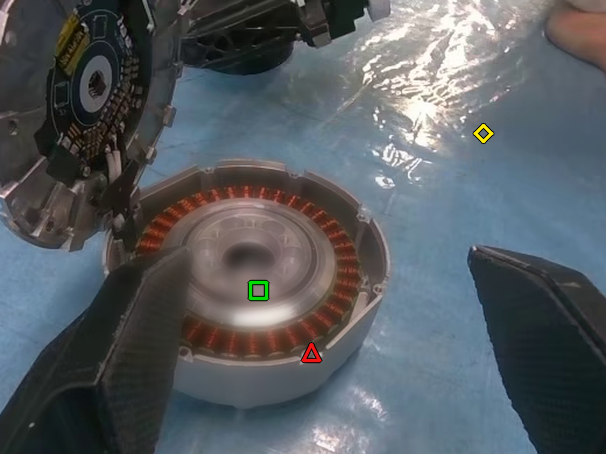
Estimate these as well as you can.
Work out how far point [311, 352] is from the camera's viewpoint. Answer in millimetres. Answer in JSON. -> {"answer_mm": 126}
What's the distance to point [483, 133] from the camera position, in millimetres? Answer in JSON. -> {"answer_mm": 291}
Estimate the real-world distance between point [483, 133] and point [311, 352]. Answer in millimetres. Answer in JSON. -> {"answer_mm": 218}
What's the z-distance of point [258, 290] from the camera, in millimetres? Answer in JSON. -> {"answer_mm": 143}
